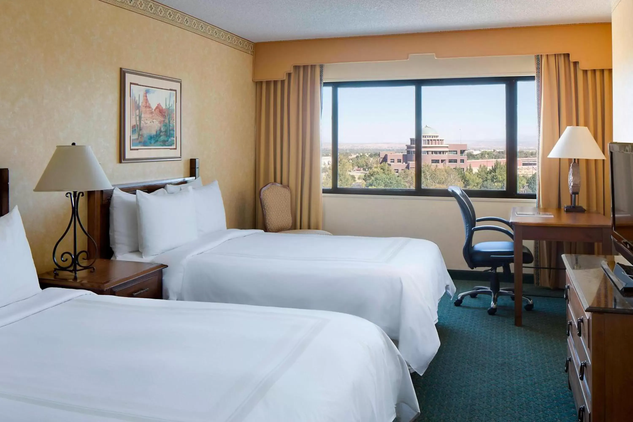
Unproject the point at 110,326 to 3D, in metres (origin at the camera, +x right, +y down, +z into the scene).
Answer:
(-0.91, 0.51, 2.36)

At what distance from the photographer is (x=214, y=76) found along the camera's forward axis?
5469 millimetres

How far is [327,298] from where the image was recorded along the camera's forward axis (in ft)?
11.2

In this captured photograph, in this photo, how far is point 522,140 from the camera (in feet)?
19.2

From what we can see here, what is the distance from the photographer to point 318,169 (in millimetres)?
6184

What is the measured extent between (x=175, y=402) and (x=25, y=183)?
2.31 m

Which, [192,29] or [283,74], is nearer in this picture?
[192,29]

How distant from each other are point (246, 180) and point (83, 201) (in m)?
2.60

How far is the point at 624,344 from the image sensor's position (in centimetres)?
212

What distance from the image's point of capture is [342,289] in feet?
11.2

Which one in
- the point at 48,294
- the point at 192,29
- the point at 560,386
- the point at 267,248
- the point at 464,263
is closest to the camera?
the point at 48,294

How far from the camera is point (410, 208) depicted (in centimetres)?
618

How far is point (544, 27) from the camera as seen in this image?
535 centimetres

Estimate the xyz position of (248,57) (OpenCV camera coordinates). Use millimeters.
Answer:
(-778, -1765, 6168)

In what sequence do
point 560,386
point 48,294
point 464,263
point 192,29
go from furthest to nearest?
point 464,263 → point 192,29 → point 560,386 → point 48,294

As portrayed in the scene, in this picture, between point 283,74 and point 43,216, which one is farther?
point 283,74

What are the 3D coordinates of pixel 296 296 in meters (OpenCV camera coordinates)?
(-0.13, 0.55, 3.46)

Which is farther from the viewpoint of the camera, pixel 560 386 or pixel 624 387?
pixel 560 386

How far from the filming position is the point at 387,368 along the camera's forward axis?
7.78ft

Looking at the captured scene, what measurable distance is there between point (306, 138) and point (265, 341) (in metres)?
4.28

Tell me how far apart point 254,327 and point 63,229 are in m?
2.06

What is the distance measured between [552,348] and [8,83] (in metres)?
4.03

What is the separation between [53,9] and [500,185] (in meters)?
4.61
